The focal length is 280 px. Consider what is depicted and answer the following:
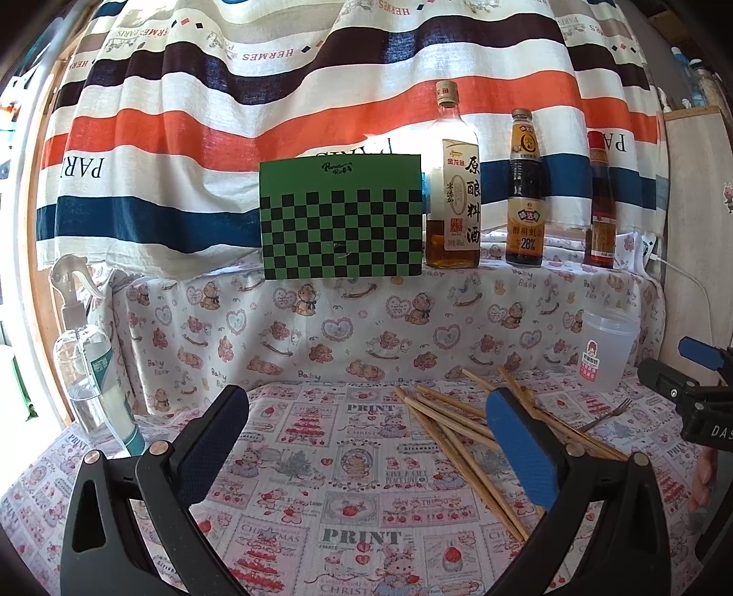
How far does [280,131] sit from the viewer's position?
318 mm

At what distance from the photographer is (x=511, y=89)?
0.997 feet

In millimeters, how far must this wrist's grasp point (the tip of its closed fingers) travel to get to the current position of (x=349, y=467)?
137

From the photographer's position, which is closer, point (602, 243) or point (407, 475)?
point (407, 475)

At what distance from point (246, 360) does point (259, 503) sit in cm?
20.3

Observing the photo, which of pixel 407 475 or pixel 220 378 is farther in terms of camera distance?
pixel 220 378

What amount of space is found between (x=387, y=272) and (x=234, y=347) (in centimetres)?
21.5

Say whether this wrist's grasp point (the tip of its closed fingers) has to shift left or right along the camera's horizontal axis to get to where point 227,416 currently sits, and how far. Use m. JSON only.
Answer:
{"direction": "left", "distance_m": 0.049}

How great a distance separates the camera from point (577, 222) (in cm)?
30.7

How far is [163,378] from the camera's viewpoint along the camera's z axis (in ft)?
1.16

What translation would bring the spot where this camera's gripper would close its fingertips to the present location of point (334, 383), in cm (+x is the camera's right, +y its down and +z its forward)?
(-4.0, 6.8, 23.1)

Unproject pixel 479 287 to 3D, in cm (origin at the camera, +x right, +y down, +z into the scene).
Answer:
(14.2, -2.3, 32.9)

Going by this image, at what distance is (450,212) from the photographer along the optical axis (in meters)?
0.31

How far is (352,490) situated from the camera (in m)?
0.19

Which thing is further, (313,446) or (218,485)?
(313,446)

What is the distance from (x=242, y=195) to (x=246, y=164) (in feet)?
0.15

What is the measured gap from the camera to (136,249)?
0.29 meters

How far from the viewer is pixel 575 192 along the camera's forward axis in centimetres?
29.5

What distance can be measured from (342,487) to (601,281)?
45.3 cm

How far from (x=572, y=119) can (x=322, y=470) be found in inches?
21.09

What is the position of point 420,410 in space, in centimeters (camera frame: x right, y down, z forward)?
(6.2, 11.6, 29.4)

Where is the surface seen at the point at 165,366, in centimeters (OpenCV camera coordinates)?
(-31.6, 9.6, 35.8)

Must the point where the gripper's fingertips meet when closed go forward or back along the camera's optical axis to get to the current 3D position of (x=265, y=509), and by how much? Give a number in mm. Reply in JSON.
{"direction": "forward", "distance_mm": 35}

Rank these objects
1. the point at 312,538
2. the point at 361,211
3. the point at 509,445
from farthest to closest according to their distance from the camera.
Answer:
the point at 361,211 > the point at 312,538 > the point at 509,445

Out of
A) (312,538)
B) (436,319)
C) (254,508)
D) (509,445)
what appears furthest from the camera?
(436,319)

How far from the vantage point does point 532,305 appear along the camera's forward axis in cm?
33.2

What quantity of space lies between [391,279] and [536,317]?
21.1 cm
